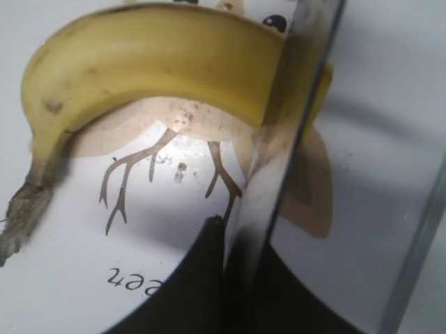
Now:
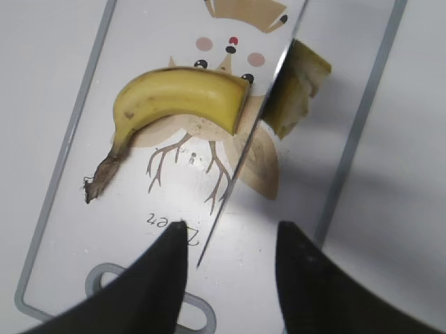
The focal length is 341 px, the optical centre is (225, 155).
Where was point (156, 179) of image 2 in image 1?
[118, 211]
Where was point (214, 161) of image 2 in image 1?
[219, 177]
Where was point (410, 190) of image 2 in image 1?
out of view
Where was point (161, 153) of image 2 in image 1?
[123, 166]
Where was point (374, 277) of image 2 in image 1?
out of view
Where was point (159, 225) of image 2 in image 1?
[129, 287]
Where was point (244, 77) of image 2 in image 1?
[268, 22]
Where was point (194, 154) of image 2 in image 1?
[182, 165]
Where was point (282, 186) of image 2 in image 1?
[338, 214]
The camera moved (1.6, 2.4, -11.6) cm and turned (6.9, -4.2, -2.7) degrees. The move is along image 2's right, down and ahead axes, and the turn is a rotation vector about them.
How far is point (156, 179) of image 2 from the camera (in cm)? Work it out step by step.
Same point in image 1: (118, 211)
Lens distortion: small
With the camera's turn undone = (118, 211) rotated by (-6.9, 4.2, 2.7) degrees = (139, 248)
Parallax in y = 248 - 179 = 69 px
Pixels from centre = 248 - 155 = 93 px
Depth = (focal length * move down - pixels from centre * move ahead) / parallax = (341 * 2.4 - 93 * (-11.6)) / 69 = (818.4 - (-1078.8)) / 69 = 1897.2 / 69 = 27.5 cm
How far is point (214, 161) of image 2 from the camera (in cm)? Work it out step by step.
Same point in image 1: (219, 177)
Lens distortion: small
With the camera's turn undone = (219, 177) rotated by (-6.9, 4.2, 2.7) degrees = (242, 219)
Parallax in y = 219 - 161 = 58 px
Pixels from centre = 219 - 155 = 64 px
Depth = (focal length * move down - pixels from centre * move ahead) / parallax = (341 * 2.4 - 64 * (-11.6)) / 58 = (818.4 - (-742.4)) / 58 = 1560.8 / 58 = 26.9 cm
